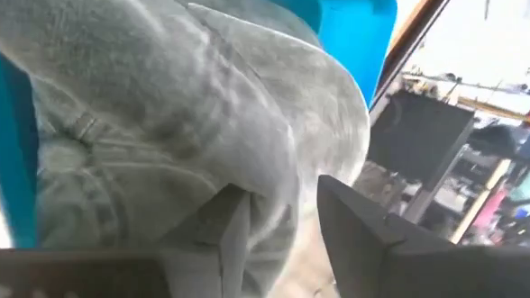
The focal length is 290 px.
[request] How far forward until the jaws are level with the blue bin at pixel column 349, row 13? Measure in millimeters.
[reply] Around 174 mm.
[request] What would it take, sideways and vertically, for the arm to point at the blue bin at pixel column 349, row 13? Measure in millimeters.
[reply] Right 66 mm, up 67 mm.
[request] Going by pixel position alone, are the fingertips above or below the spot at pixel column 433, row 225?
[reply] Above.
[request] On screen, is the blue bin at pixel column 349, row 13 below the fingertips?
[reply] No.
